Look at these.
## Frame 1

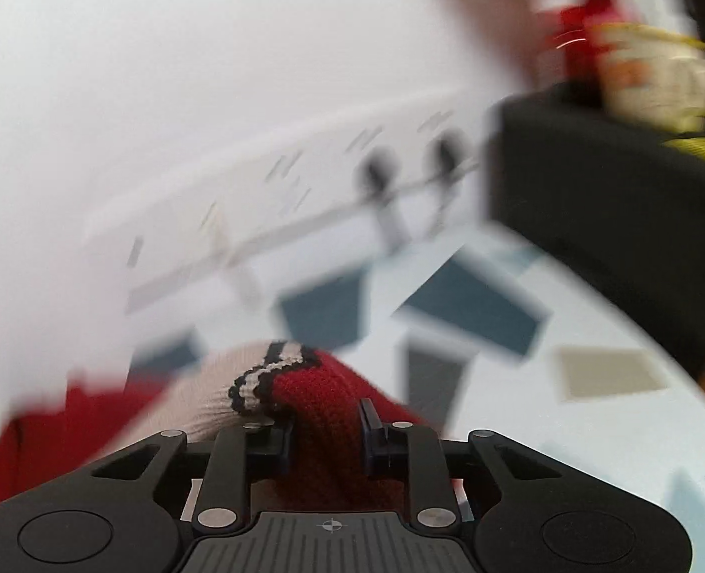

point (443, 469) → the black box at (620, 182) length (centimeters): 27.0
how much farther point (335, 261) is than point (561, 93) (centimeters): 13.3
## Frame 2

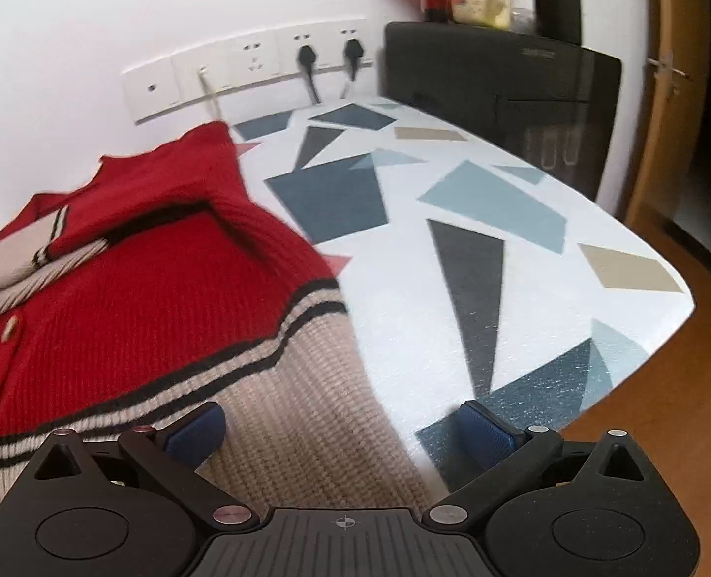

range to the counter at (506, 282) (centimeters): 22.5
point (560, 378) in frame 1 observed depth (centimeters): 23.2
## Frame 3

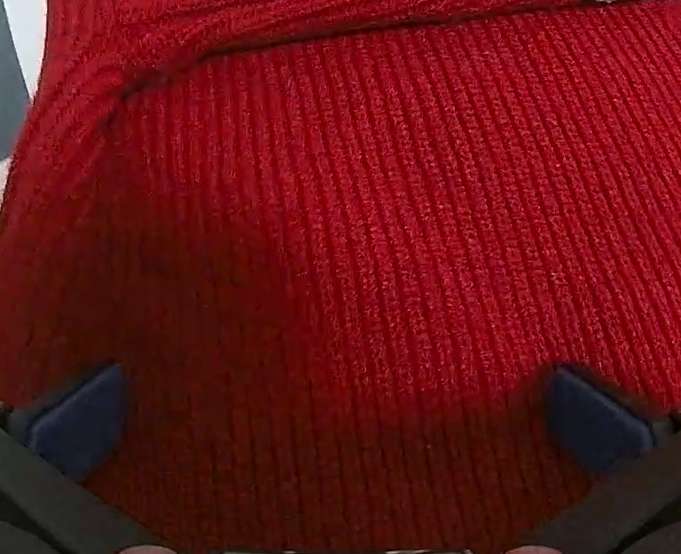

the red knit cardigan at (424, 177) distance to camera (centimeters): 17.3
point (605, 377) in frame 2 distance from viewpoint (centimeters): 16.6
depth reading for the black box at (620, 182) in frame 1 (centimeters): 22.5
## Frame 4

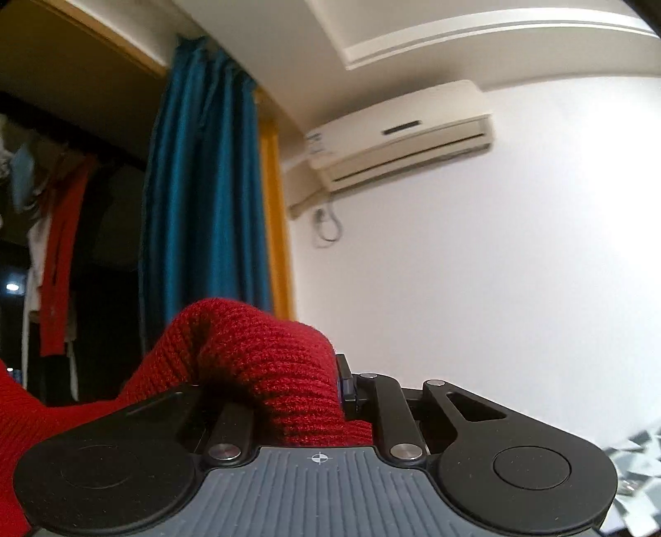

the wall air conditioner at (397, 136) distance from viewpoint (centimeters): 118.4
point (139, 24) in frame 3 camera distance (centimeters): 17.9
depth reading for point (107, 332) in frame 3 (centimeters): 15.1
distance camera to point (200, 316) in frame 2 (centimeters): 19.9
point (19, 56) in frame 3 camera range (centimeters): 21.8
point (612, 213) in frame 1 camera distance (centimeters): 24.3
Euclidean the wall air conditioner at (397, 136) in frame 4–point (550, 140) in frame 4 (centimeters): 74.9
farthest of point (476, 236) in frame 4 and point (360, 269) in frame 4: point (360, 269) in frame 4
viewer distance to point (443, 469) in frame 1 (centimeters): 7.1
